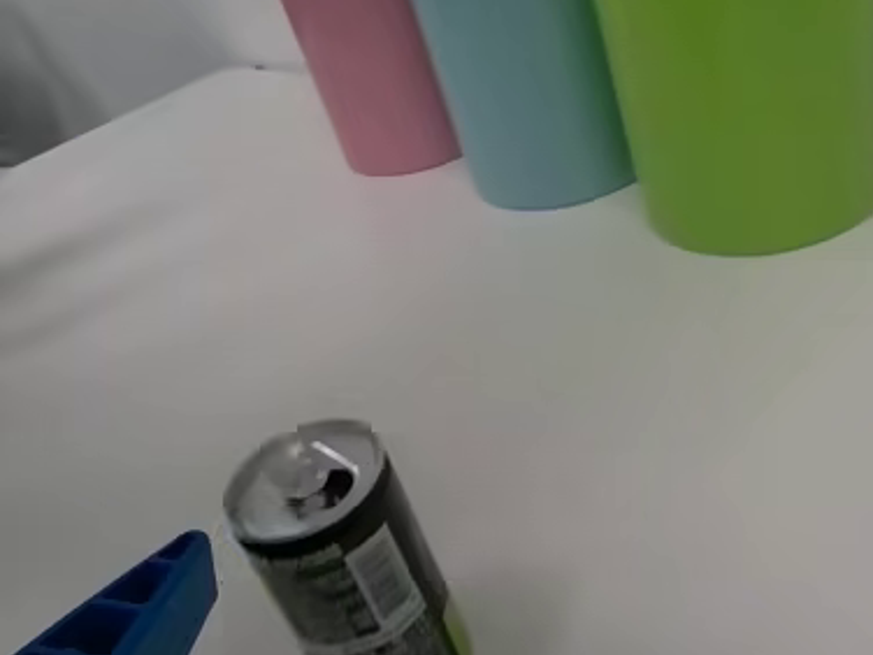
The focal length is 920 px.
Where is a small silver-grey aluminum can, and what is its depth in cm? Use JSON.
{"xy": [349, 577], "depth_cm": 27.8}
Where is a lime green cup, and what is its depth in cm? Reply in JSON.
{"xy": [739, 8], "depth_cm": 44.6}
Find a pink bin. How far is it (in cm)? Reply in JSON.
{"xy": [361, 8], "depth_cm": 66.6}
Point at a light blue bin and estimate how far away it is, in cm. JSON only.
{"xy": [516, 19], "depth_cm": 56.0}
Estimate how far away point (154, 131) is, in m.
1.026
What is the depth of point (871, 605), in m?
0.318
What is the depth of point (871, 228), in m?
0.518
